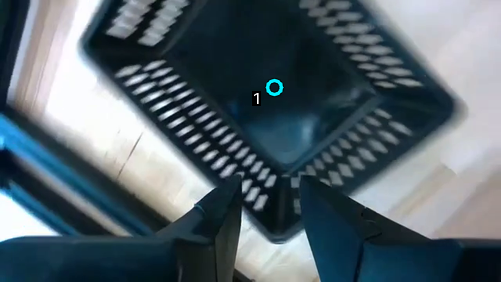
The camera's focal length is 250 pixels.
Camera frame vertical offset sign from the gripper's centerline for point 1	Up
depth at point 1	17.0 cm
